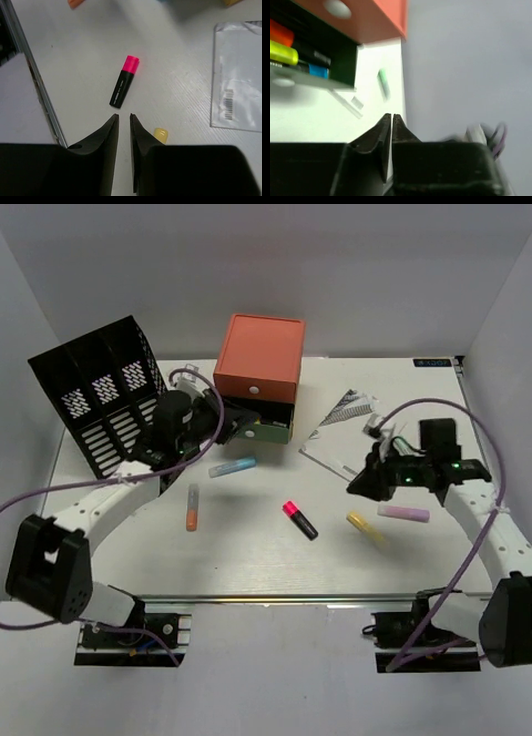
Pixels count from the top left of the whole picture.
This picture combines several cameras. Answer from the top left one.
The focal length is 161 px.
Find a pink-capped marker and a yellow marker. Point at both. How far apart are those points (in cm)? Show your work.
Pink-capped marker: at (125, 80), depth ≈ 31.0 cm
Yellow marker: at (161, 133), depth ≈ 27.3 cm
Offset in the image plane ≈ 11.5 cm
Depth offset = 31.0 − 27.3 = 3.7 cm
Distance = √(offset in the image plane² + depth offset²) = √(11.5² + 3.7²) = 12.1 cm
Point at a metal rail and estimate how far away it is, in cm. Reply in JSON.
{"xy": [36, 81], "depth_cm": 39.3}
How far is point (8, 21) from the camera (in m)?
0.45
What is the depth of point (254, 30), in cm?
26.5
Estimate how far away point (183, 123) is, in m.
0.28
